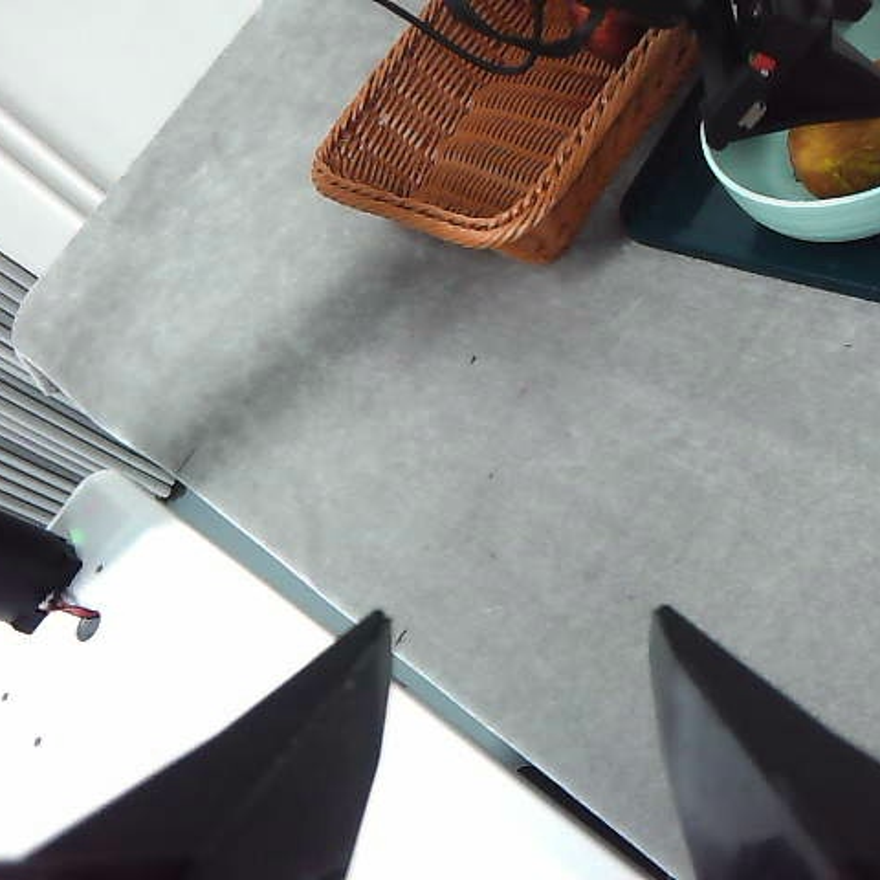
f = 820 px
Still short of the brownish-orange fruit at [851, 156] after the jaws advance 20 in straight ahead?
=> no
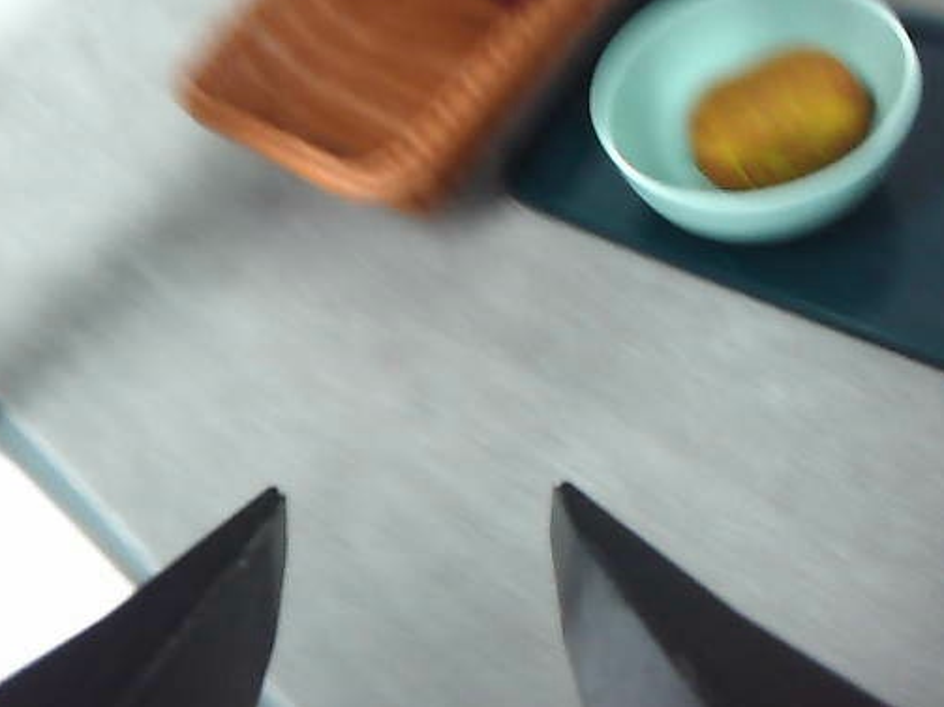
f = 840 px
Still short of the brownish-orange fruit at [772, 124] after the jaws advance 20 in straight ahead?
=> no
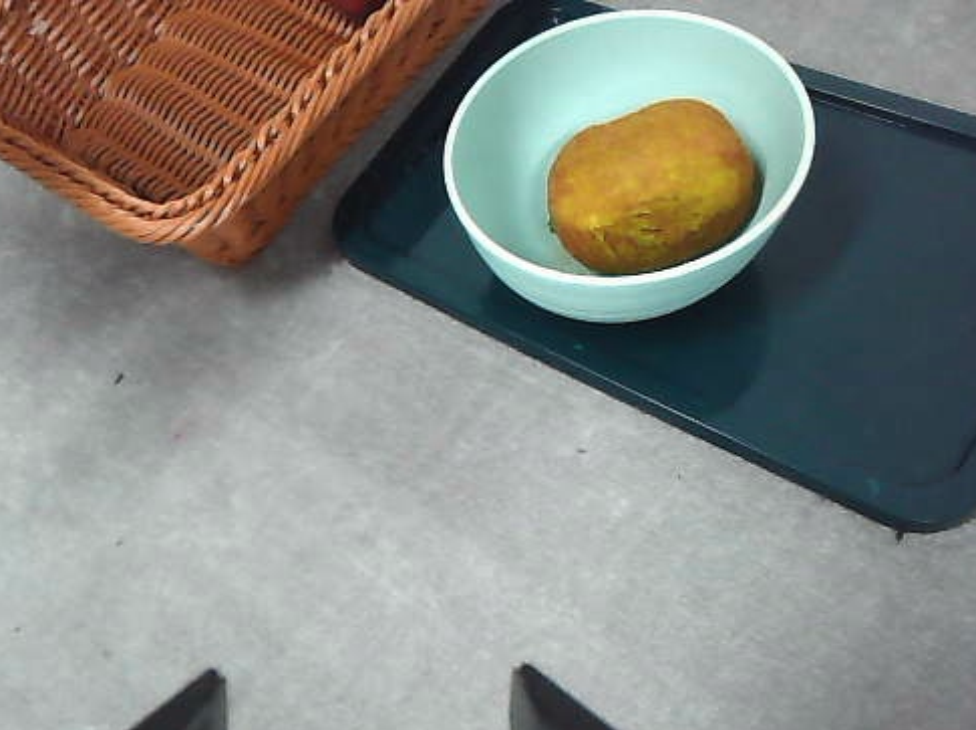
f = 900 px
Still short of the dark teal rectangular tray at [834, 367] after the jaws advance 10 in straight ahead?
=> no
